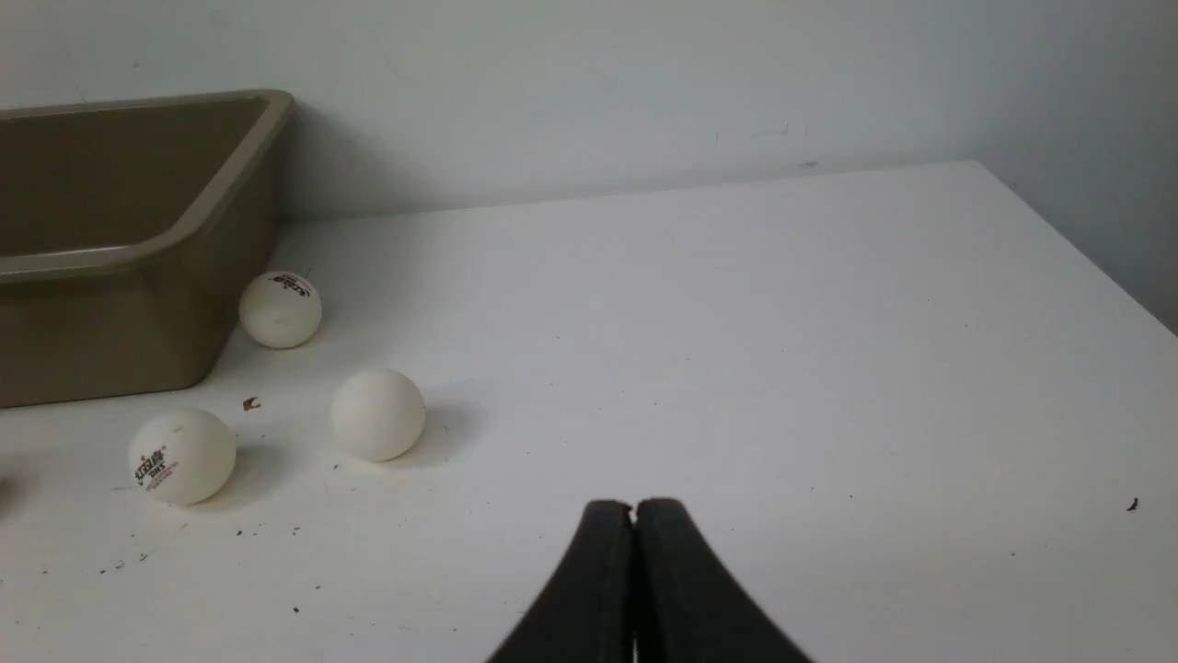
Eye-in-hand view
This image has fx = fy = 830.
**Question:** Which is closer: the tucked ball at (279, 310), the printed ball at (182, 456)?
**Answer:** The printed ball.

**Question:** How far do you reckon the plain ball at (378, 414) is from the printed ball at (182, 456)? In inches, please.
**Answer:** 3.0 in.

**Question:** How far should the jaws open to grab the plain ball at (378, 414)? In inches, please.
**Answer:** 1.5 in.

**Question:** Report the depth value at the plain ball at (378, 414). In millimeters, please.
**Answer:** 344 mm.

